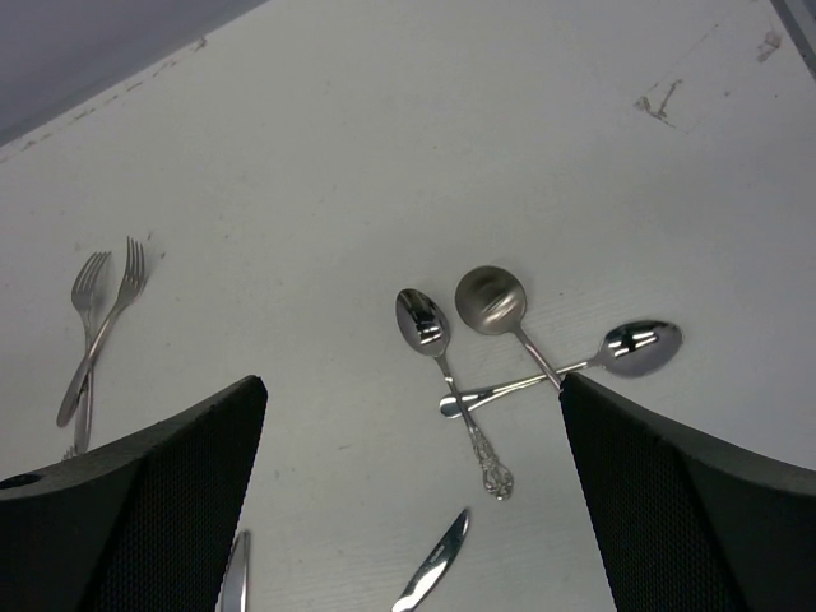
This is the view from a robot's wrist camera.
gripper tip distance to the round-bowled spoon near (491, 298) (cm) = 21
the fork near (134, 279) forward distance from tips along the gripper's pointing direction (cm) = 24
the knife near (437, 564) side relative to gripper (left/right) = right
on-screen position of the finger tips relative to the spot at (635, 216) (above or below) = below
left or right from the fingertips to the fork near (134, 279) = left
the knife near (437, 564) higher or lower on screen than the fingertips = lower
